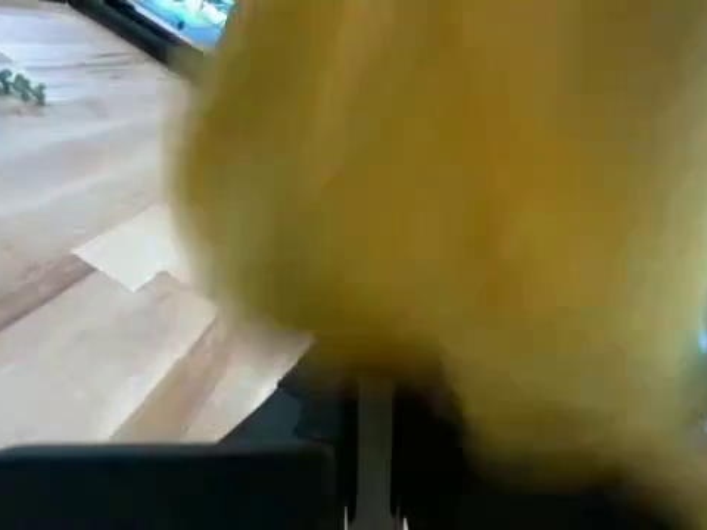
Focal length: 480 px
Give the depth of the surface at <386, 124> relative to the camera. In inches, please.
2.3 inches.
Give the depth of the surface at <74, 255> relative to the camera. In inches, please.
10.5 inches.
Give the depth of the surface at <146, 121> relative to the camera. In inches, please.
17.6 inches.
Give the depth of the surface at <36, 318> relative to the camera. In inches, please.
8.8 inches.
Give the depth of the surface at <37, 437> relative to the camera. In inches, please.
7.2 inches.
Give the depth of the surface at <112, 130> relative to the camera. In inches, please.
15.8 inches.
